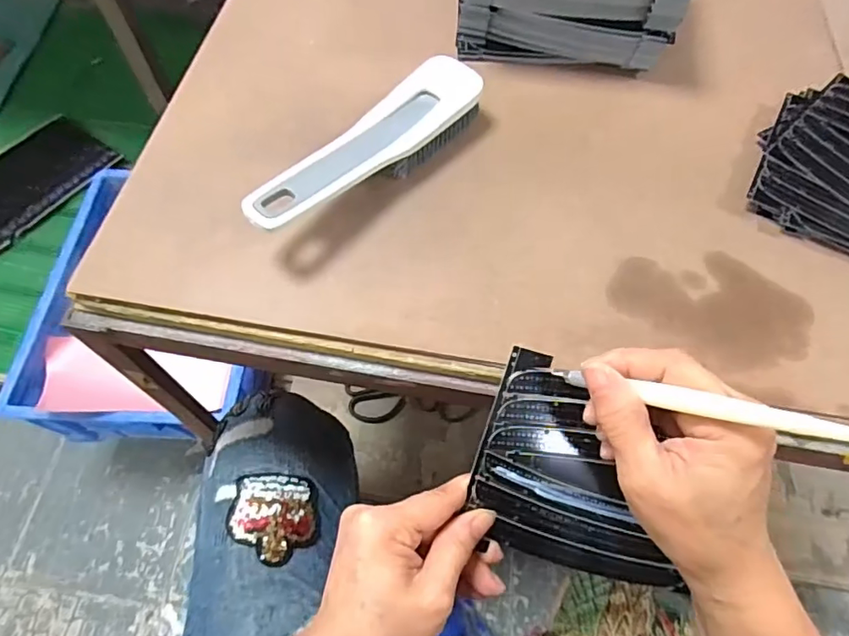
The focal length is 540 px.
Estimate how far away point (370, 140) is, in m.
0.337
